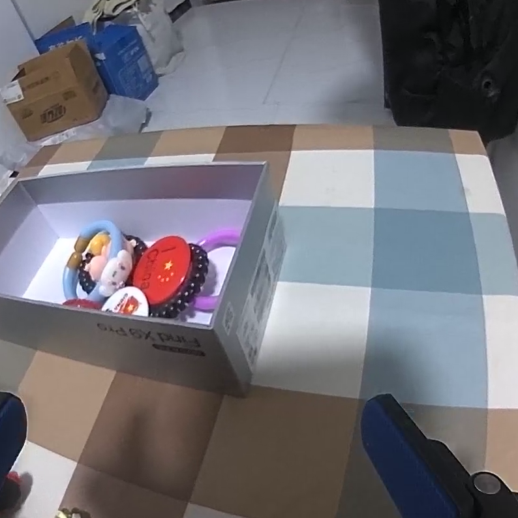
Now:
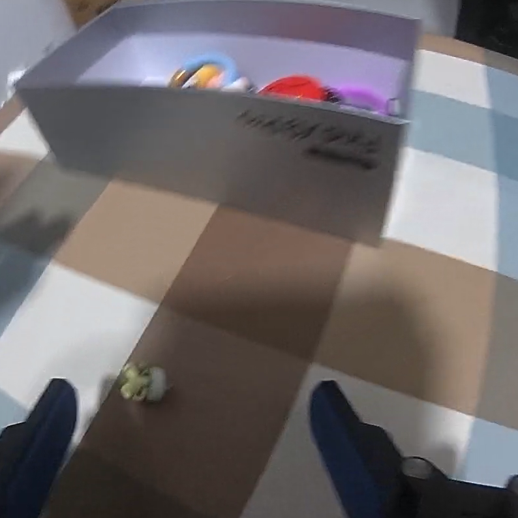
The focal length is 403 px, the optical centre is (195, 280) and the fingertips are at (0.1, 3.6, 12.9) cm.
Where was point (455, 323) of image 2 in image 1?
[313, 457]
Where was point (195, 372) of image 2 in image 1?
[107, 513]
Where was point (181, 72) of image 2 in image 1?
[80, 239]
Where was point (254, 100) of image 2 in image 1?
[101, 317]
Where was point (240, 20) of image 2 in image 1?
[122, 187]
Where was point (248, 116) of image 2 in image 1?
[101, 326]
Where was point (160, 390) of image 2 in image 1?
out of view
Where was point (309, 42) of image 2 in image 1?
[180, 198]
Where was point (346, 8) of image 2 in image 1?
[202, 164]
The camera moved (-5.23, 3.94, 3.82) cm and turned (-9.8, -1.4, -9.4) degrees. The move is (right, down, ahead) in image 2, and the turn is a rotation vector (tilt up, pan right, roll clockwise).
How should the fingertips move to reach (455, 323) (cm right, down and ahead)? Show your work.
Match in image 1: (313, 457)
Lens distortion: too large to triangulate
Depth by eye: about 12.6 cm
Right of the camera: about 9.6 cm
Down from the camera: about 1.6 cm
Offset = (right, down, depth) - fingertips = (9.6, 1.6, 12.6) - (0.1, 3.6, 12.9) = (9.5, -2.0, -0.3) cm
Would the fingertips close on that exact spot? no
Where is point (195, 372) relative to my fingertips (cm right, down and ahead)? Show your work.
Match in image 1: (107, 513)
Lens distortion: too large to triangulate
Depth by eye: about 14.0 cm
Right of the camera = (x - centre x) * depth / focal length = (195 - 195) * 14.0 / 403 = 0.0 cm
Down from the camera = (y - centre y) * depth / focal length = (372 - 280) * 14.0 / 403 = 3.2 cm
Offset = (right, down, depth) - fingertips = (0.0, 3.2, 14.0) - (0.1, 3.6, 12.9) = (-0.1, -0.4, 1.1) cm
Would the fingertips close on that exact spot? maybe
